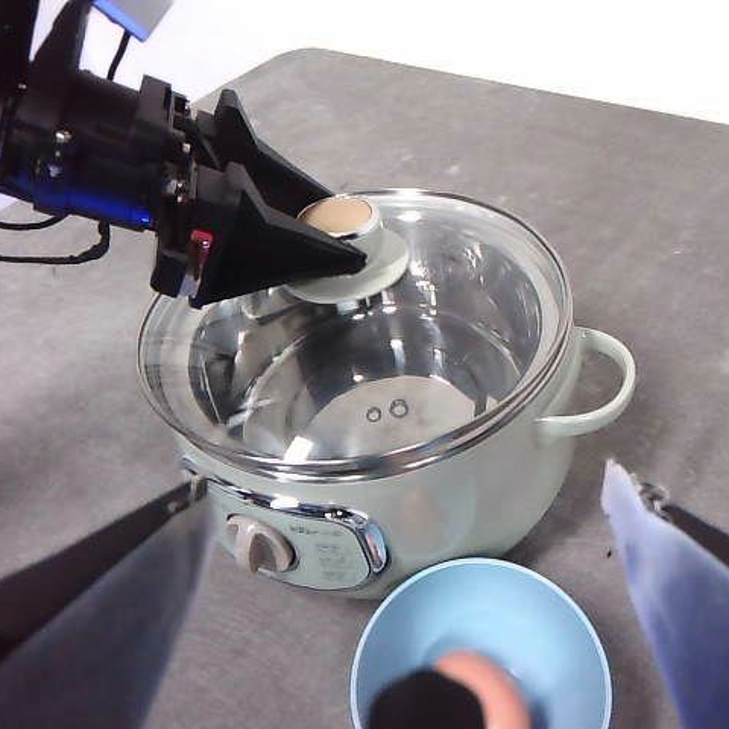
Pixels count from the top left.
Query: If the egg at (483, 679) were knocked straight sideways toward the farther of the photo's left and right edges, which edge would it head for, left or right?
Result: Left
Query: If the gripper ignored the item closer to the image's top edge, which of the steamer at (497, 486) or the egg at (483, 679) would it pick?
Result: The egg
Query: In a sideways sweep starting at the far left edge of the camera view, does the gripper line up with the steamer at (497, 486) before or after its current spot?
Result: After
